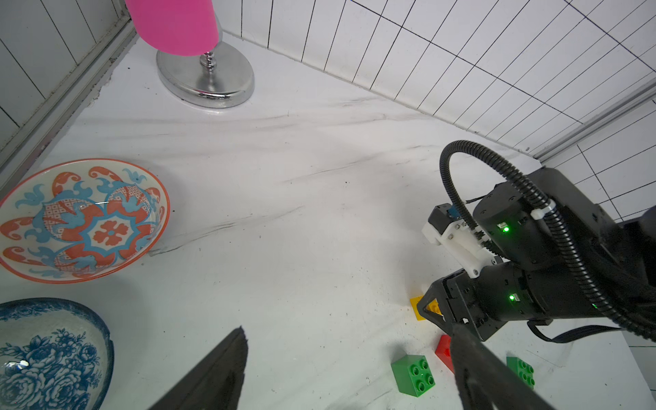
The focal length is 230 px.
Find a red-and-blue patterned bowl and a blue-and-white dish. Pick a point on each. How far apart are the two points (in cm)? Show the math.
Red-and-blue patterned bowl: at (85, 215), depth ≈ 24.7 cm
Blue-and-white dish: at (73, 338), depth ≈ 20.6 cm
Difference across the image ≈ 10.6 cm
Depth difference = 24.7 − 20.6 = 4.1 cm
Straight-line distance = √(difference across the image² + depth difference²) = √(10.6² + 4.1²) = 11.4 cm
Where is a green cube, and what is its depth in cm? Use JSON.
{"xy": [408, 386], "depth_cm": 29.0}
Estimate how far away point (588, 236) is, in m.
0.16
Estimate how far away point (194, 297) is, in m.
0.26
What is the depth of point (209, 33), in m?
0.25
